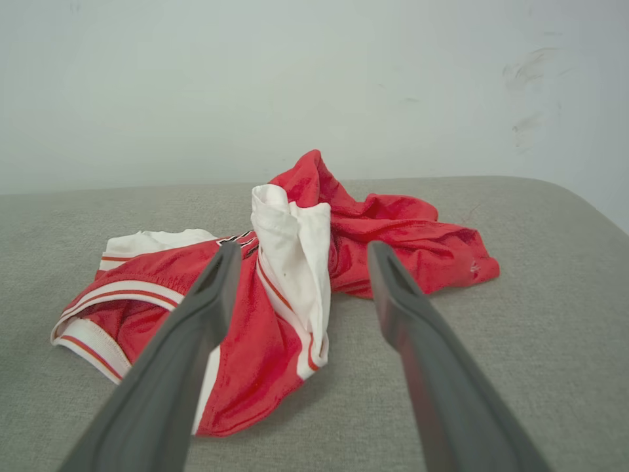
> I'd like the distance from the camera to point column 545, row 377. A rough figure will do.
222 millimetres
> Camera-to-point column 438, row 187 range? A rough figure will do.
442 millimetres
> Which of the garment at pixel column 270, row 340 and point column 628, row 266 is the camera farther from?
Point column 628, row 266
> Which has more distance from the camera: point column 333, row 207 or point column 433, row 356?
Point column 333, row 207
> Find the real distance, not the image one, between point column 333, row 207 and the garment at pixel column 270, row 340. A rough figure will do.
141 millimetres
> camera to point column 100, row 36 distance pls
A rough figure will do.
502 millimetres
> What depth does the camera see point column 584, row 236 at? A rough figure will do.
346 millimetres
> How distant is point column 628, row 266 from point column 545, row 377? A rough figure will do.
181 millimetres
